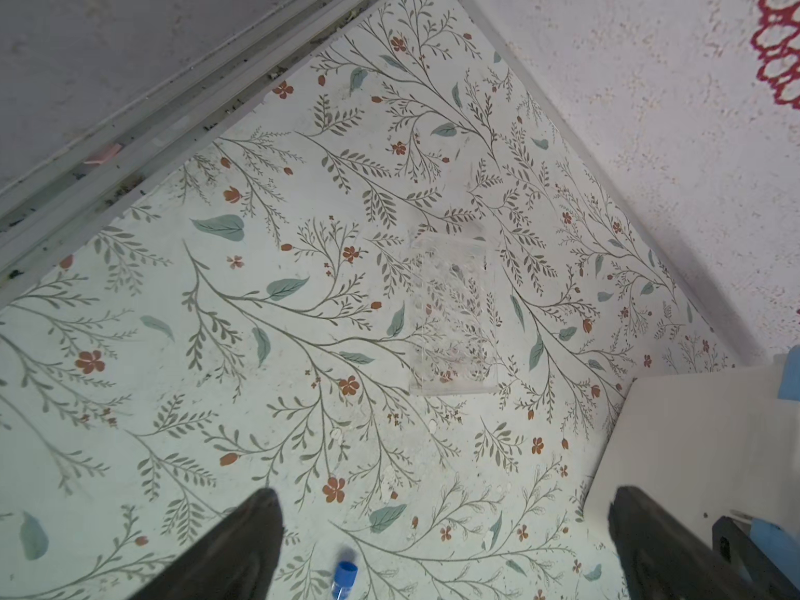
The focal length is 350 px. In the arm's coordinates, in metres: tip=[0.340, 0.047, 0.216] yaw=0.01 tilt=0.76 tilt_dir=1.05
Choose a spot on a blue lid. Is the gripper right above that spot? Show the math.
Blue lid: pixel (344, 578)
Going straight down, the gripper lands at: (334, 421)
Gap right in the picture ≈ 0.011 m
Gap up in the picture ≈ -0.106 m
Picture right, in the arm's axes = (cos(yaw), sin(yaw)) = (cos(0.01), sin(0.01)) = (1.000, 0.010)
Picture up, in the arm's axes = (-sin(yaw), cos(yaw)) = (-0.010, 1.000)
Move = gap right × picture right + gap up × picture up = 0.011 × (1.000, 0.010) + (-0.106) × (-0.010, 1.000) = (0.012, -0.106) m
New position = tip + move = (0.340, 0.047) + (0.012, -0.106) = (0.352, -0.059) m
Length of the move = √(0.012² + (-0.106)²) = 0.107 m
Lined up (within 0.02 m)? 0.107 ≥ 0.02, so no
